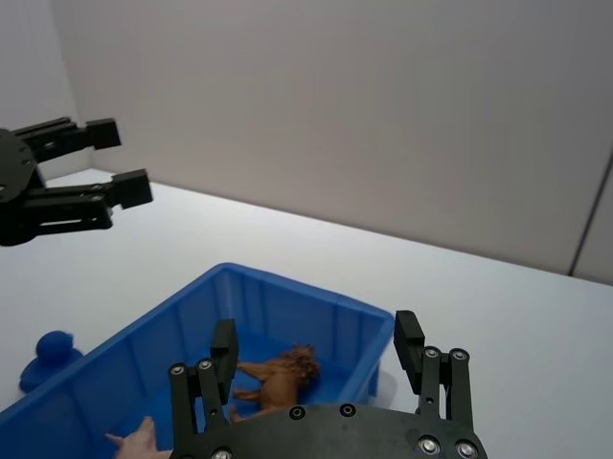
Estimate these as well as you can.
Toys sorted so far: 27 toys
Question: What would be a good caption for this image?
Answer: Toy lion in a blue bin

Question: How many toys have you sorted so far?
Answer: 27 toys

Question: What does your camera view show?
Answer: It shows my black gripper over a blue bin holding a brown toy lion on a white surface, with another gripper at the left.

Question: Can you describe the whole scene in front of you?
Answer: A blue open bin sits on a white surface, with a brown toy lion lying inside it and part of a pinkish figure near the bottom edge. A small blue object rests to the left of the bin, and a second black gripper reaches in from the left. My own dark gripper is at the bottom of the view, and a plain pale wall stands behind everything.

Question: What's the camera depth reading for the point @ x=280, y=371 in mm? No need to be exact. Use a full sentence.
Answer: The scene depth at the point @ x=280, y=371 is 300 millimeters.

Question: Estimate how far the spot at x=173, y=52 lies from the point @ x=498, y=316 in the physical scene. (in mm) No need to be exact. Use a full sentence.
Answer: A string stretched from the point @ x=498, y=316 to the spot at x=173, y=52 would measure 634 millimeters.

